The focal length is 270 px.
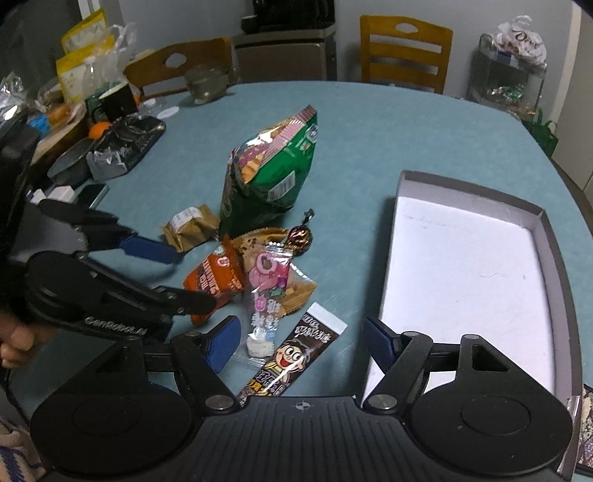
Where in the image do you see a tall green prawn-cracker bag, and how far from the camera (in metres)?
(272, 167), 0.211 metres

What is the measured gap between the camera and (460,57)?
959 mm

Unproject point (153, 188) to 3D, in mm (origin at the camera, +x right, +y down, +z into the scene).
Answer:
(-222, -93, 355)

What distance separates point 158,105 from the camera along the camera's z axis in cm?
58.0

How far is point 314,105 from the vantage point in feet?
1.554

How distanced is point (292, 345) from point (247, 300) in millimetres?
49

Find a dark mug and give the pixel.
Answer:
[117, 100]

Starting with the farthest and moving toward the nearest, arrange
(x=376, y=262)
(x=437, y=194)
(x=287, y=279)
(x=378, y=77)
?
(x=378, y=77) > (x=437, y=194) > (x=376, y=262) > (x=287, y=279)

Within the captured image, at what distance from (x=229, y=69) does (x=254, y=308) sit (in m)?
0.556

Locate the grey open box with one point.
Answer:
(556,267)

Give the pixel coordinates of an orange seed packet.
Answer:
(215, 278)

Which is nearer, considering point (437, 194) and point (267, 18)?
point (437, 194)

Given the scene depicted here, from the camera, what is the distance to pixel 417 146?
0.367m

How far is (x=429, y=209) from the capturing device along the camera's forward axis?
281 millimetres

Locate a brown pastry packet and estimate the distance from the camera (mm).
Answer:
[191, 226], 263 mm

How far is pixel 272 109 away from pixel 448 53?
3.286 ft

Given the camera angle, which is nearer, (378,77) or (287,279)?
(287,279)

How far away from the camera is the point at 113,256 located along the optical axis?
28.1cm

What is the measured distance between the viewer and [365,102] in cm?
47.3

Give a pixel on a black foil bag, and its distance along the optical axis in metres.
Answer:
(122, 145), 0.389 metres

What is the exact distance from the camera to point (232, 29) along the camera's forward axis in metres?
1.112

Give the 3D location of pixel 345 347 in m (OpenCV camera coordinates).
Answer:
(0.033, 0.074, 0.204)

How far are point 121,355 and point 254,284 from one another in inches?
5.54
